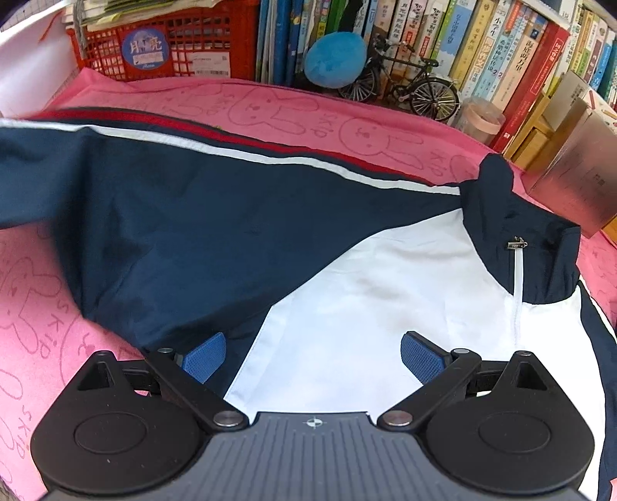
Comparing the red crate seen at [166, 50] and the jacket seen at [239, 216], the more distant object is the red crate.
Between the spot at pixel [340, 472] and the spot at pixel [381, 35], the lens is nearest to the spot at pixel [340, 472].
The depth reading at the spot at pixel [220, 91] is 30.8 cm.
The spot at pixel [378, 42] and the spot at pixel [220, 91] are 20.9 cm apart.
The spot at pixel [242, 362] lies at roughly 17.0 cm from the camera.
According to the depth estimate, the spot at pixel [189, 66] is 30.0 cm from the camera.
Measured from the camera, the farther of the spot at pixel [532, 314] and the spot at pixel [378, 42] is the spot at pixel [378, 42].
